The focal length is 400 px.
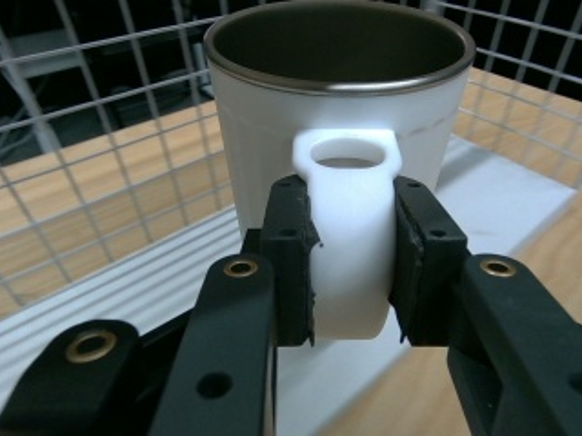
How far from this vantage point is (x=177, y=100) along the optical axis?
196.6cm

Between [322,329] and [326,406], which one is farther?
[326,406]

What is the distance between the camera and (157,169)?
1.134ft

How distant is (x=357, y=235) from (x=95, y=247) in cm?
23.2

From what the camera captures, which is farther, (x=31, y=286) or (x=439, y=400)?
(x=31, y=286)

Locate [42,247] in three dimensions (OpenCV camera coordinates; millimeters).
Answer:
(-168, 20, 278)

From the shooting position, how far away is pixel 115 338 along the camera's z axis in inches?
2.50

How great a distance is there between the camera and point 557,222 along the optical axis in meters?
0.276

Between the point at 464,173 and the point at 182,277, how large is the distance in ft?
0.721

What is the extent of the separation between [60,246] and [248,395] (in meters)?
0.273

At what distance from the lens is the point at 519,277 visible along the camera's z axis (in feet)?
0.228

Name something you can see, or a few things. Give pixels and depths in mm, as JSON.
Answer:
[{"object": "mug", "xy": [333, 117], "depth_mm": 110}]

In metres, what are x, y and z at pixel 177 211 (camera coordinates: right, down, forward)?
(-0.082, -0.005, 0.293)

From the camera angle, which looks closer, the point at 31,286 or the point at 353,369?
the point at 353,369

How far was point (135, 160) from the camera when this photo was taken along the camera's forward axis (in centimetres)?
35.7

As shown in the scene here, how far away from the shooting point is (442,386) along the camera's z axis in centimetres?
19.1

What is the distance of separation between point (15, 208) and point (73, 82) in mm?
1775

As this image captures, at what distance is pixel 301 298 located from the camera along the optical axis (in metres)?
0.083
